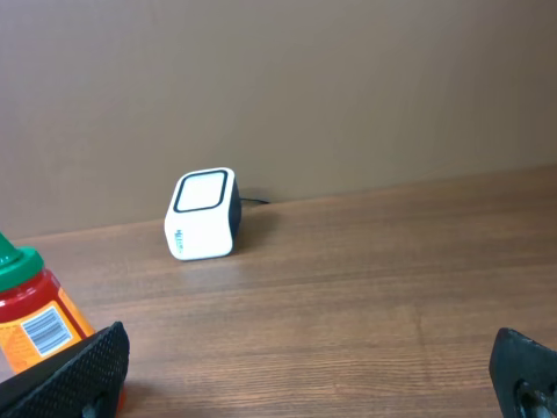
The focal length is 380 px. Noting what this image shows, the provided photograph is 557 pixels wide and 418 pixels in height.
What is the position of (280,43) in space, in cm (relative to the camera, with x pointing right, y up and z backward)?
(0.4, 23.5, -53.4)

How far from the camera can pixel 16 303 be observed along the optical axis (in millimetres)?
168

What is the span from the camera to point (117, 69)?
1.892 feet

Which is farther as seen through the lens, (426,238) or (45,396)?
(426,238)

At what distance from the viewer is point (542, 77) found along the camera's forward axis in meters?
0.515

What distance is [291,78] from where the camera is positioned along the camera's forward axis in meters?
0.555

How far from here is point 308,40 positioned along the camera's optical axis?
0.528 meters

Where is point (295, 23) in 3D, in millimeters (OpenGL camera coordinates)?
(24, 257, -519)

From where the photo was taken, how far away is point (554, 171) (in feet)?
1.802

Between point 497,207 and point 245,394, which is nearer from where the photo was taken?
point 245,394

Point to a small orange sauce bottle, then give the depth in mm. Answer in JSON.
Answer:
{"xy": [22, 314], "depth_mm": 169}

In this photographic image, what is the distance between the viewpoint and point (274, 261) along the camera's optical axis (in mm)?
485

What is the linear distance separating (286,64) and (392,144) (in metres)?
0.205

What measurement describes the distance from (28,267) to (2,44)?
0.566m

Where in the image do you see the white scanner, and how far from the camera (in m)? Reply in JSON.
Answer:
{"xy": [203, 215], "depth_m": 0.509}

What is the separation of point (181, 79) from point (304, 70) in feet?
0.605

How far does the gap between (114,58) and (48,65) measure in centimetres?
10.3

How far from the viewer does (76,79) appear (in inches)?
23.24

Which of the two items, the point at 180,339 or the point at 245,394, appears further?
the point at 180,339
